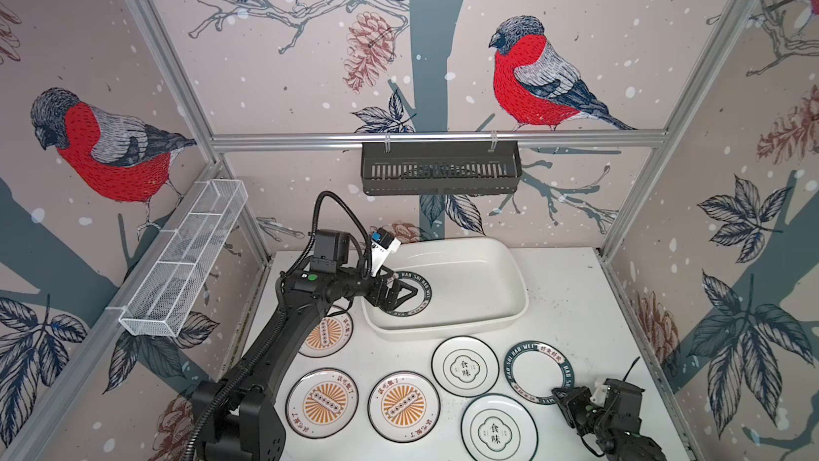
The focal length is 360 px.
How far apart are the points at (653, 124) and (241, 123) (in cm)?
105.8
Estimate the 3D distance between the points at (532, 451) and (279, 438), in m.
0.576
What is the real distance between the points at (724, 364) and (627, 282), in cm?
42.0
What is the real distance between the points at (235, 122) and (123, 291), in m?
0.509
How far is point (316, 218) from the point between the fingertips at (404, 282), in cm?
24.7
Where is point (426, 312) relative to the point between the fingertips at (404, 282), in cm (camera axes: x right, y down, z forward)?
5.5, 8.8, 25.7
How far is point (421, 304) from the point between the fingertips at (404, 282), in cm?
28.6
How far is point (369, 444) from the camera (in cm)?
86.0
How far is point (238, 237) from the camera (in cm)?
115.1
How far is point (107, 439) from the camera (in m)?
0.657
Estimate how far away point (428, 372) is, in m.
0.951
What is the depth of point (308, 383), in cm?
92.8
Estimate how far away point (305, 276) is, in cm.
60.4
